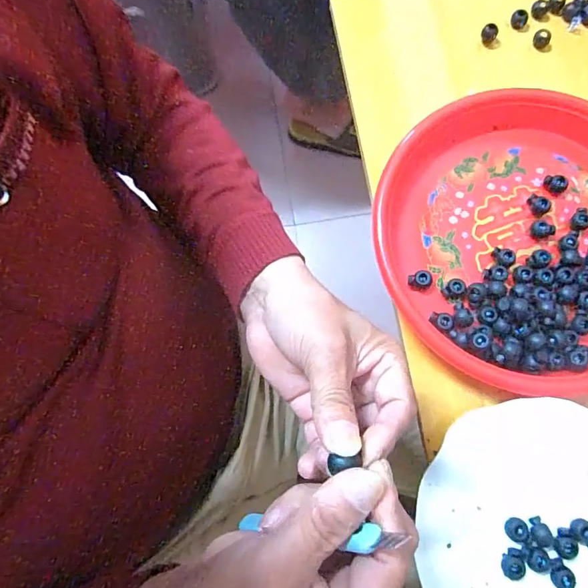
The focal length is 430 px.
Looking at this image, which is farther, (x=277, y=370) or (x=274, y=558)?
(x=277, y=370)

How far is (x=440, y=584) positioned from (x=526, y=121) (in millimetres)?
378

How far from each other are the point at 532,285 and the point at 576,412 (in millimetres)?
99

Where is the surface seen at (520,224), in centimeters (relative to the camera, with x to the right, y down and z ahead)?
(19.5, -5.9, 34.7)

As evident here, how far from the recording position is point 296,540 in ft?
0.595

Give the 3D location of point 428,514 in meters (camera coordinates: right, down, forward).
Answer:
(0.095, 0.154, 0.287)

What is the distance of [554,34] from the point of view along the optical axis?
39.9 centimetres

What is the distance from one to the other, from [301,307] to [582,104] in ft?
1.024

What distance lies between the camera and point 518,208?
1.148ft

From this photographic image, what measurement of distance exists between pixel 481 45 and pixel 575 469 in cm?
39.0

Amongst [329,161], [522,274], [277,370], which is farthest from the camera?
[329,161]

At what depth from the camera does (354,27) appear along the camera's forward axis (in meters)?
0.436

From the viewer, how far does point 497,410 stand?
0.974ft

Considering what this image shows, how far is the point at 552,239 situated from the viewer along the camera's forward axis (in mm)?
338

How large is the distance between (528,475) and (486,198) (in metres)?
0.225

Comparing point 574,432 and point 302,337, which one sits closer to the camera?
point 302,337

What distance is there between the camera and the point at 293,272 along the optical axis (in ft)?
0.905

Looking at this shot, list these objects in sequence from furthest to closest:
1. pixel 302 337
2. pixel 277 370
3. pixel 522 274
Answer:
pixel 522 274, pixel 277 370, pixel 302 337

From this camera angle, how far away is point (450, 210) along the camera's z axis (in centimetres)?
35.7

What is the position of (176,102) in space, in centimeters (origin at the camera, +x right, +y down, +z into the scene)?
(-8.8, -14.7, 34.1)

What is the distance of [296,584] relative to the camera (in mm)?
175

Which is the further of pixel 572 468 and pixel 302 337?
pixel 572 468

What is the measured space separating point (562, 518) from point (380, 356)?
19.6cm
